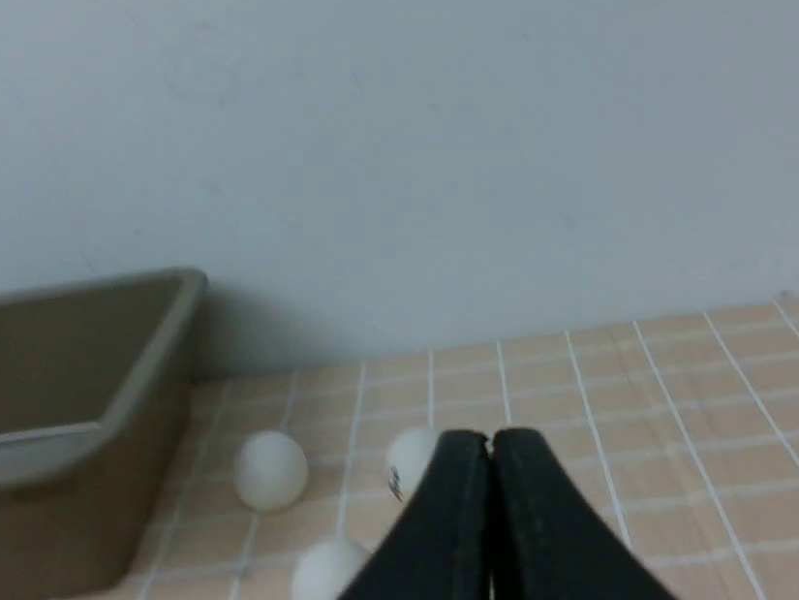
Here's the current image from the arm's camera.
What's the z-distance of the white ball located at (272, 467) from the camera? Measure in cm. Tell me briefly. It's about 46 cm away.
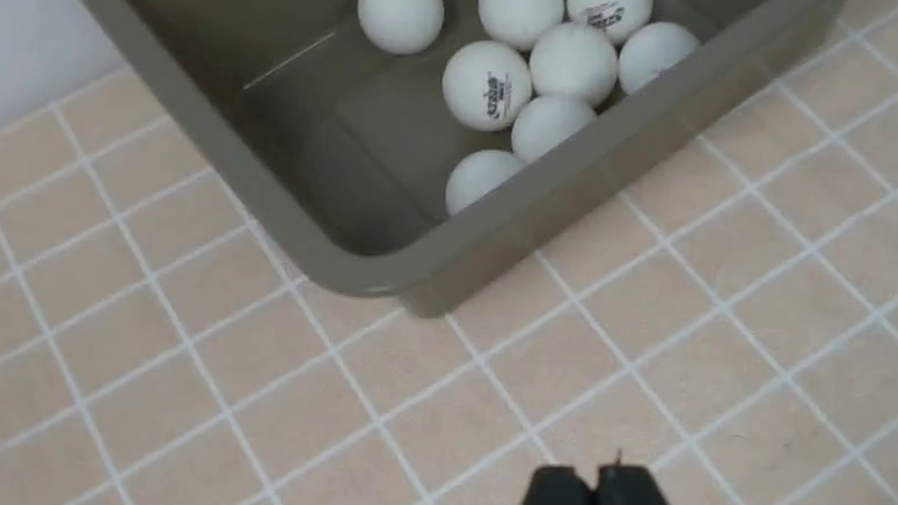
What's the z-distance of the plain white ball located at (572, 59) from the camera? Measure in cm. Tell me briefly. It's about 46 cm away.
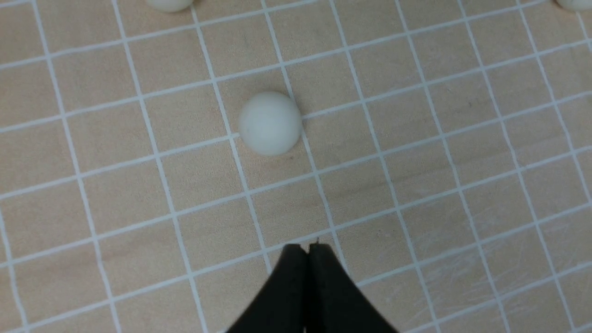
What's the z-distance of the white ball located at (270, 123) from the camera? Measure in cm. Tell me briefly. It's about 25 cm away.
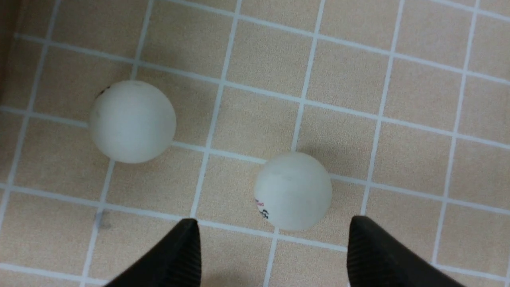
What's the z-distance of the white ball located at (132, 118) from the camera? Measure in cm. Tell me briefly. It's about 16 cm away.
